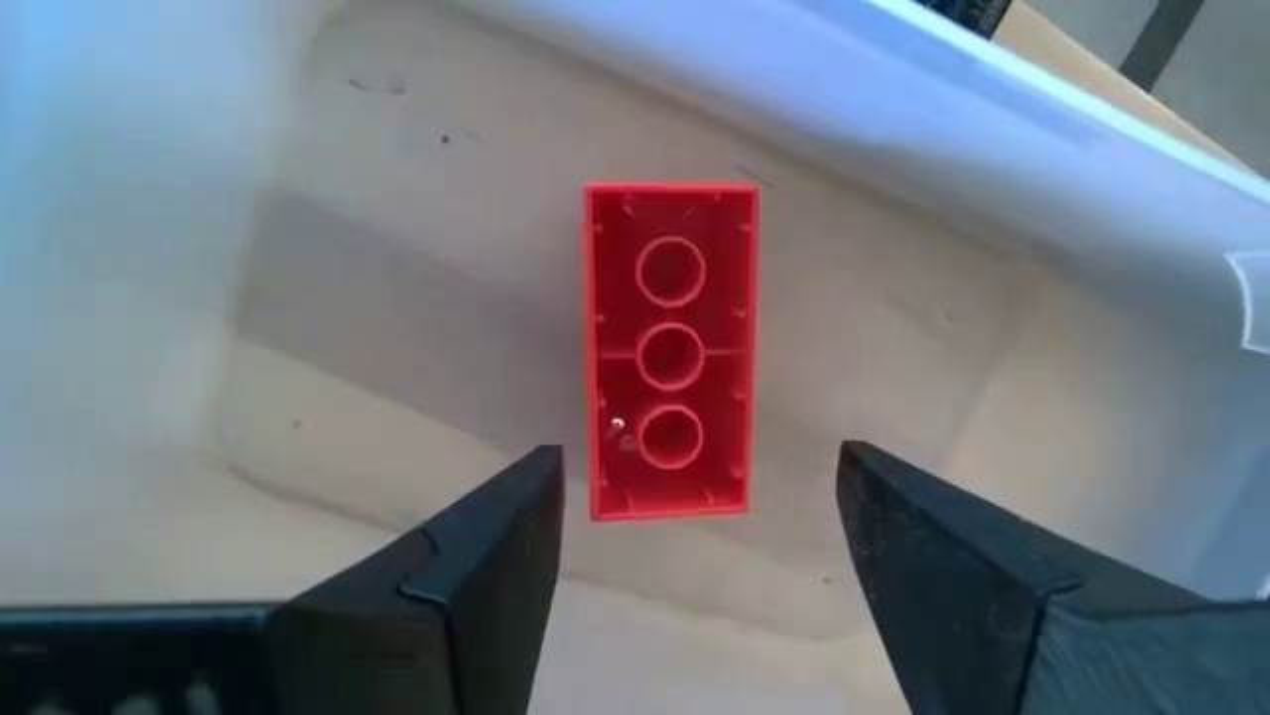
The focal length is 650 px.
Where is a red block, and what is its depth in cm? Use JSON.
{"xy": [671, 231], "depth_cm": 11.6}
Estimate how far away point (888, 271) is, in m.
0.154
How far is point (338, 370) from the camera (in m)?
0.141
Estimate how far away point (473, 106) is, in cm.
13.2
